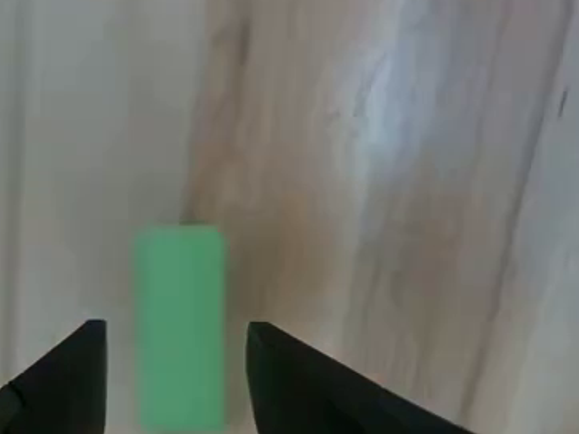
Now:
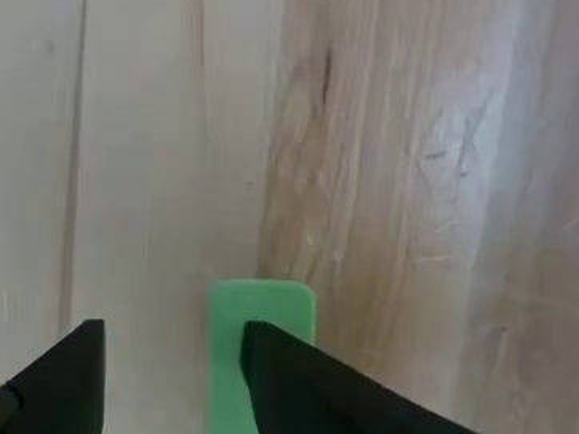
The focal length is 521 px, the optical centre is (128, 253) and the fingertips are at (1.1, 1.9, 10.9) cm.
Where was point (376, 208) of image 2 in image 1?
[283, 165]
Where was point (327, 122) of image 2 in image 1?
[243, 87]
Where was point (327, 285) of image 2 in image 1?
[241, 230]
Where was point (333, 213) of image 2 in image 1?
[248, 166]
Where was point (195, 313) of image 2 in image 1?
[128, 254]
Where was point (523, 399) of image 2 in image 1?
[397, 327]
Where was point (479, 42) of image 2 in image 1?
[370, 18]
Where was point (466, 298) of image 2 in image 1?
[355, 243]
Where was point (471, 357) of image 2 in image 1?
[356, 293]
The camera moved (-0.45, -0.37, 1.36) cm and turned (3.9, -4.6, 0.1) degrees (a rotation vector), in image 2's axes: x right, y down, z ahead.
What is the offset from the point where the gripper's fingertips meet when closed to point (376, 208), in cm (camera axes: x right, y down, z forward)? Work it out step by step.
Same point in image 1: (283, 165)
Lens distortion: small
Corrected for the turn = (283, 165) rotated by (-3.9, 4.6, -0.1) degrees = (328, 199)
Disparity in x = 328 - 376 = -48 px
Pixels from centre = 328 - 128 = 200 px
Depth = (focal length * move right - pixels from centre * move ahead) / disparity = (521 * (-0.45) - 200 * 1.36) / (-48) = (-234.45 - 272) / (-48) = -506.45 / (-48) = 10.6 cm
Right of the camera = (x - centre x) * depth / focal length = (376 - 128) * 10.6 / 521 = 5.0 cm
Down from the camera = (y - centre y) * depth / focal length = (208 - 253) * 10.6 / 521 = -0.9 cm
Offset = (right, down, depth) - fingertips = (5.0, -0.9, 10.6) - (1.1, 1.9, 10.9) = (3.9, -2.8, -0.3) cm
Is that point where the fingertips would close? no
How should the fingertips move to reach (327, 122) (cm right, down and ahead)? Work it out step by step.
Same point in image 1: (243, 87)
Lens distortion: small
Corrected for the turn = (243, 87) rotated by (-3.9, 4.6, -0.1) degrees = (285, 122)
Disparity in x = 285 - 327 = -42 px
Pixels from centre = 285 - 128 = 157 px
Depth = (focal length * move right - pixels from centre * move ahead) / disparity = (521 * (-0.45) - 157 * 1.36) / (-42) = (-234.45 - 213.52) / (-42) = -447.97 / (-42) = 10.7 cm
Right of the camera = (x - centre x) * depth / focal length = (327 - 128) * 10.7 / 521 = 4.1 cm
Down from the camera = (y - centre y) * depth / focal length = (122 - 253) * 10.7 / 521 = -2.7 cm
Offset = (right, down, depth) - fingertips = (4.1, -2.7, 10.7) - (1.1, 1.9, 10.9) = (3.0, -4.6, -0.2) cm
Is that point where the fingertips would close? no
